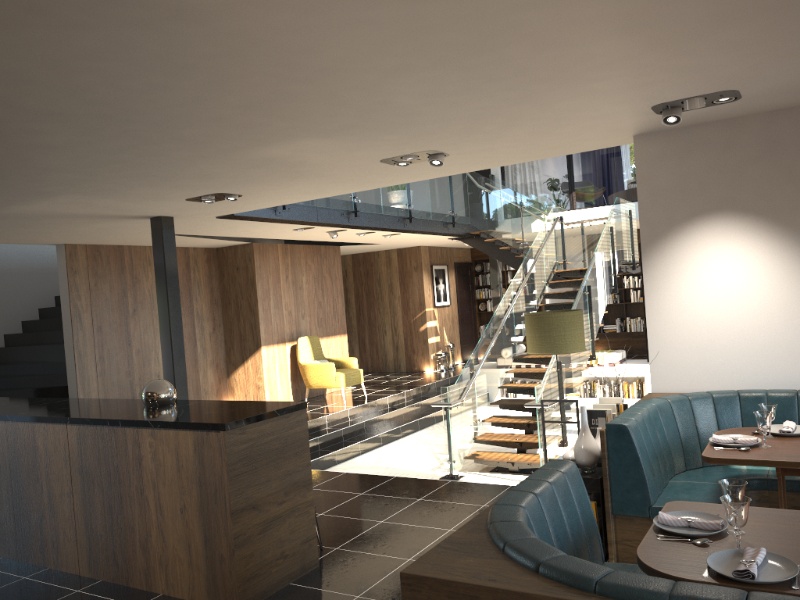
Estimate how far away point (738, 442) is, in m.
3.893
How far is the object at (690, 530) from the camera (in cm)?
266.5
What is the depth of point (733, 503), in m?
2.542
